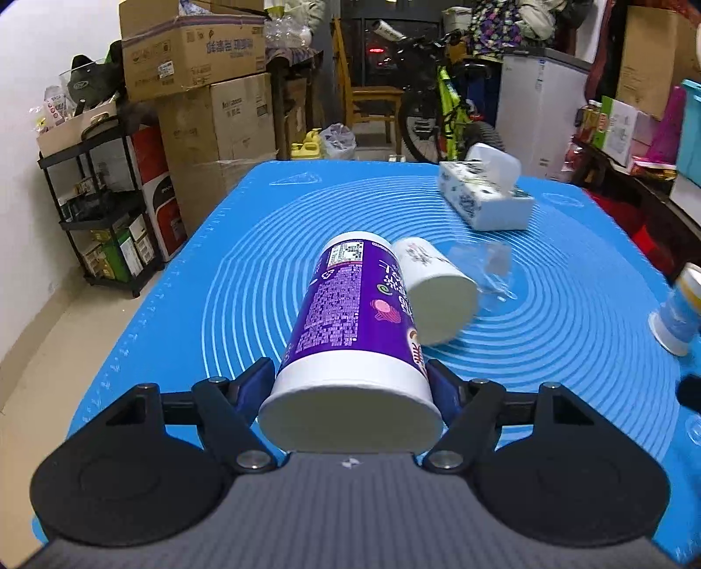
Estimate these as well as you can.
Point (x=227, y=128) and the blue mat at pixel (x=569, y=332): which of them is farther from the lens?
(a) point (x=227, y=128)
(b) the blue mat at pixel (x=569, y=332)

a

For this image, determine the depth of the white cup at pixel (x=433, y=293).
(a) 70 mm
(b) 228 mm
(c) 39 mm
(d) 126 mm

b

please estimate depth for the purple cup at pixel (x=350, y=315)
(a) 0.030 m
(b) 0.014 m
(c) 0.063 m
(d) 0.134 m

d

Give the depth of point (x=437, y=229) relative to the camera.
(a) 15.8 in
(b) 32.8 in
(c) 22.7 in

a

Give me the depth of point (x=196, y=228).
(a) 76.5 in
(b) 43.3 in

b

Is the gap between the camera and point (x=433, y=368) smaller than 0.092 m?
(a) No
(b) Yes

a

